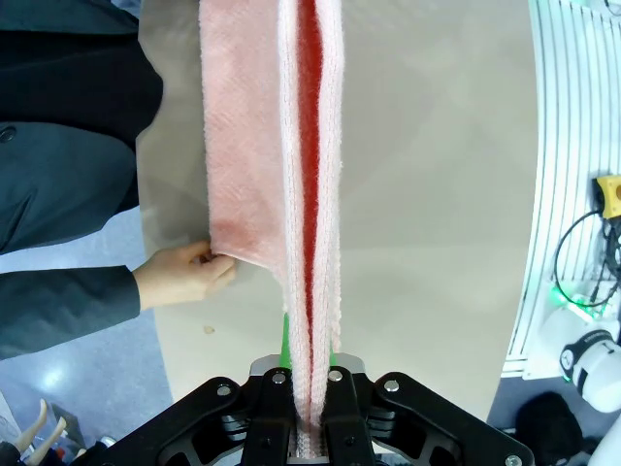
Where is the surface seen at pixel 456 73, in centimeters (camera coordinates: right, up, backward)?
(20.0, 22.4, -41.2)

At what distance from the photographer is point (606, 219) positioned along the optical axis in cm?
55.0

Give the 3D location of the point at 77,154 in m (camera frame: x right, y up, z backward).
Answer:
(-0.287, 0.104, -0.361)

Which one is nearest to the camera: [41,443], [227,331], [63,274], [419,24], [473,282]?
[63,274]

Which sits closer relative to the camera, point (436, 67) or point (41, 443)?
point (436, 67)

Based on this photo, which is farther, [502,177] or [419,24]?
[502,177]

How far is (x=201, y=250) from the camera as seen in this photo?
1.582 feet

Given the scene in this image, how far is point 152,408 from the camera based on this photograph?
179.1 centimetres

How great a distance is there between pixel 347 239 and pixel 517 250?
25.8 centimetres

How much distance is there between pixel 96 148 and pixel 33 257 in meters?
1.891

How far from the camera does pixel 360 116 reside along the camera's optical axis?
17.47 inches

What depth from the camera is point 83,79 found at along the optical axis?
0.334 m

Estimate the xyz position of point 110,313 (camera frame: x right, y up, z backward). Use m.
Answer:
(-0.245, -0.091, -0.380)

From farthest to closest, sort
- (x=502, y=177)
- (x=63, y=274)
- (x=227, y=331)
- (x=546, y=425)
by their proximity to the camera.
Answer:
(x=546, y=425), (x=227, y=331), (x=502, y=177), (x=63, y=274)

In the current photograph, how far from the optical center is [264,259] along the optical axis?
1.594ft

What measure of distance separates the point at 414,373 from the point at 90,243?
167.1 cm

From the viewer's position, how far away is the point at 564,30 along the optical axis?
18.86 inches

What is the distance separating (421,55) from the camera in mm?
412

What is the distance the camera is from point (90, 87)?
34.9cm

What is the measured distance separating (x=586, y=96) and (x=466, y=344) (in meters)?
0.549

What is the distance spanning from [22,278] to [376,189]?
1.554 feet

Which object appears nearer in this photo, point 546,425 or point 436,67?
point 436,67

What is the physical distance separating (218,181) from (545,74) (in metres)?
0.625
